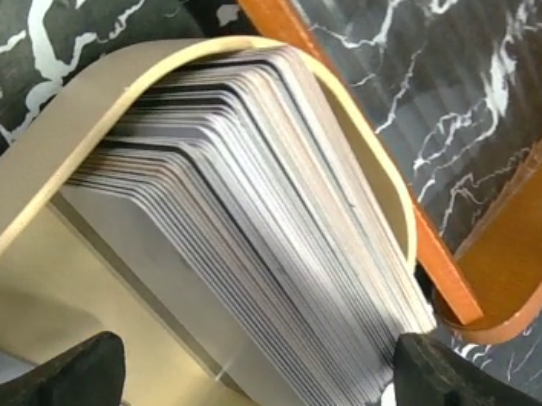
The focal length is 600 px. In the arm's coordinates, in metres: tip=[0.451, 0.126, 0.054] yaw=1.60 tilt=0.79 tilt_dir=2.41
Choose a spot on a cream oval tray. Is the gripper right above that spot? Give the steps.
Cream oval tray: pixel (5, 275)
Where the gripper would land: (257, 341)
Gap right in the image ≈ -0.048 m
Gap up in the image ≈ 0.016 m
Image right, in the arm's axes = (cos(yaw), sin(yaw)) = (cos(1.60), sin(1.60)) = (-0.029, 1.000)
Image up, in the arm's axes = (-sin(yaw), cos(yaw)) = (-1.000, -0.029)
Move = gap right × image right + gap up × image up = -0.048 × (-0.029, 1.000) + 0.016 × (-1.000, -0.029) = (-0.015, -0.048) m
New position = tip + move = (0.451, 0.126) + (-0.015, -0.048) = (0.436, 0.078) m
Length of the move = √((-0.015)² + (-0.048)²) = 0.050 m
Lined up (within 0.02 m)? 0.050 ≥ 0.02, so no
